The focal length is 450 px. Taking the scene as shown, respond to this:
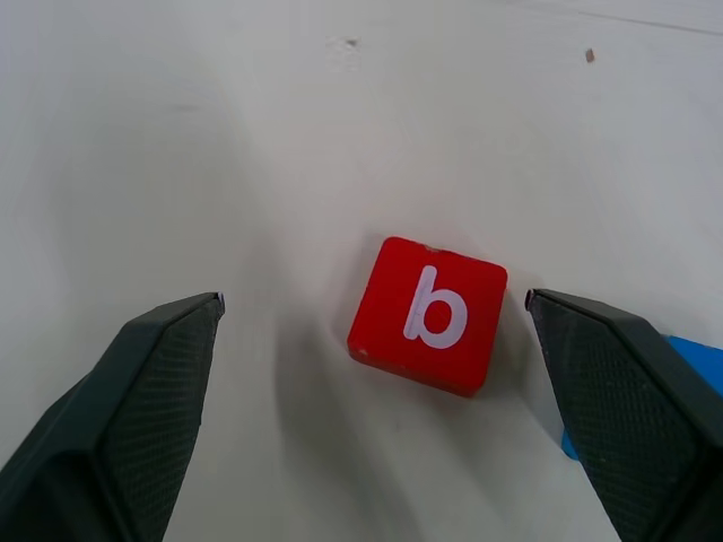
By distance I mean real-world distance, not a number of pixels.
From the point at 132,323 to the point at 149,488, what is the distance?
2.6cm

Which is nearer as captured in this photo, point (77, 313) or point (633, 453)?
point (633, 453)

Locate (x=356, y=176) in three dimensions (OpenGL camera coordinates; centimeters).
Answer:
(0.0, 2.9, -13.7)

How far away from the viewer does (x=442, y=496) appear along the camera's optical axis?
0.10 metres

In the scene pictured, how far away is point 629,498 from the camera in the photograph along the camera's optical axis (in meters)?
0.07

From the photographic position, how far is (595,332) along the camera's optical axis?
75 mm

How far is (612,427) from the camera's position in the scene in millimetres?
70

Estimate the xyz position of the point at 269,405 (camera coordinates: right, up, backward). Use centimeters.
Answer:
(-2.1, -3.3, -10.9)

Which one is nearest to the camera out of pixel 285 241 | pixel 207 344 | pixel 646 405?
pixel 646 405

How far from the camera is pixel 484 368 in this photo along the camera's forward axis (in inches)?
3.96

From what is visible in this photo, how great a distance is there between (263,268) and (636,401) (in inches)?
3.59

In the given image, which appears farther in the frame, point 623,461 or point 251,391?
point 251,391

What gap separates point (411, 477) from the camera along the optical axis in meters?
0.10

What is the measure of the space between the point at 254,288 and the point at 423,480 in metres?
0.06

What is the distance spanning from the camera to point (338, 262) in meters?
0.12

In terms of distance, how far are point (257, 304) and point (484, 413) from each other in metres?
0.06

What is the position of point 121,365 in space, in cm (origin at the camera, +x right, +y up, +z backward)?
(-3.4, -1.4, -6.5)

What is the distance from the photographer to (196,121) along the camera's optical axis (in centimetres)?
14.7

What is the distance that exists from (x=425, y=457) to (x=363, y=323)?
0.04 m

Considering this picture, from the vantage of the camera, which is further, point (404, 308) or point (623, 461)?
point (404, 308)

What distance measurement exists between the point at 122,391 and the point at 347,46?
0.477ft

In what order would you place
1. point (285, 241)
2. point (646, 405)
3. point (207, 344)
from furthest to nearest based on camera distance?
point (285, 241) > point (207, 344) > point (646, 405)

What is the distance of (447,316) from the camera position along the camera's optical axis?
0.11 meters
